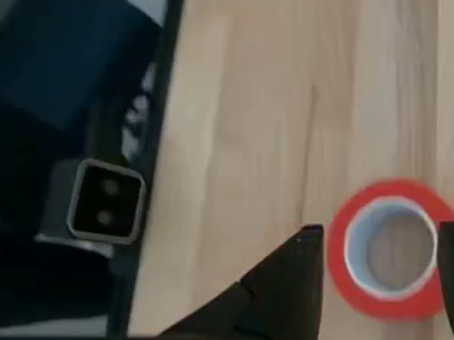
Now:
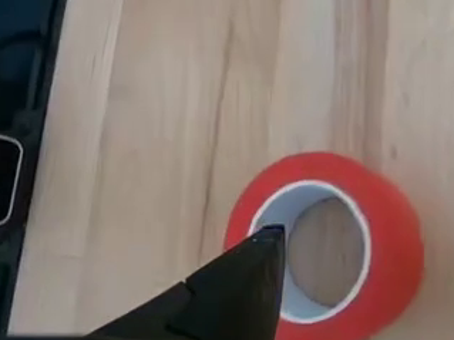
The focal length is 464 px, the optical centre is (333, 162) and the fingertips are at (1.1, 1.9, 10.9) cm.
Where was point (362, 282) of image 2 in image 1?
[430, 271]
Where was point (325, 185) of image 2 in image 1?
[403, 201]
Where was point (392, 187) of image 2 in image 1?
[446, 204]
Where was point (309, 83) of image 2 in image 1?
[379, 130]
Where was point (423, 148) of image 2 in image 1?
out of view
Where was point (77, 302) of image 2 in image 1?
[189, 302]
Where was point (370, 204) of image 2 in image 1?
[435, 214]
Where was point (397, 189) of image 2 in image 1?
[449, 206]
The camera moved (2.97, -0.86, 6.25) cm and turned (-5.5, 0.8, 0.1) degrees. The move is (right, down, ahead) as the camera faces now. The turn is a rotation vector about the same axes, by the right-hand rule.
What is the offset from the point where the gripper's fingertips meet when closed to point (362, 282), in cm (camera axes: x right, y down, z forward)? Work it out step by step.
In image 1: (430, 271)
Lens distortion: small
Corrected for the turn = (430, 271) rotated by (5.5, -0.8, -0.1) degrees = (422, 225)
Shift in x = 422 - 362 = 60 px
Pixels from centre = 422 - 333 = 89 px
Depth = (focal length * move right - pixels from centre * move ahead) / shift = (464 * 2.97 - 89 * 6.25) / 60 = (1378.08 - 556.25) / 60 = 821.83 / 60 = 13.7 cm
Right of the camera = (x - centre x) * depth / focal length = (362 - 333) * 13.7 / 464 = 0.9 cm
Down from the camera = (y - centre y) * depth / focal length = (282 - 162) * 13.7 / 464 = 3.5 cm
Offset = (right, down, depth) - fingertips = (0.9, 3.5, 13.7) - (1.1, 1.9, 10.9) = (-0.2, 1.6, 2.8) cm
If I closed now, would that point be between the fingertips? no
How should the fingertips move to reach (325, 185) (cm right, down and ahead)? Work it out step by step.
In image 1: (403, 201)
Lens distortion: small
Corrected for the turn = (403, 201) rotated by (5.5, -0.8, -0.1) degrees = (396, 156)
Shift in x = 396 - 325 = 71 px
Pixels from centre = 396 - 333 = 63 px
Depth = (focal length * move right - pixels from centre * move ahead) / shift = (464 * 2.97 - 63 * 6.25) / 71 = (1378.08 - 393.75) / 71 = 984.33 / 71 = 13.9 cm
Right of the camera = (x - centre x) * depth / focal length = (325 - 333) * 13.9 / 464 = -0.2 cm
Down from the camera = (y - centre y) * depth / focal length = (185 - 162) * 13.9 / 464 = 0.7 cm
Offset = (right, down, depth) - fingertips = (-0.2, 0.7, 13.9) - (1.1, 1.9, 10.9) = (-1.3, -1.2, 3.0) cm
If I closed now, would that point be between the fingertips? no
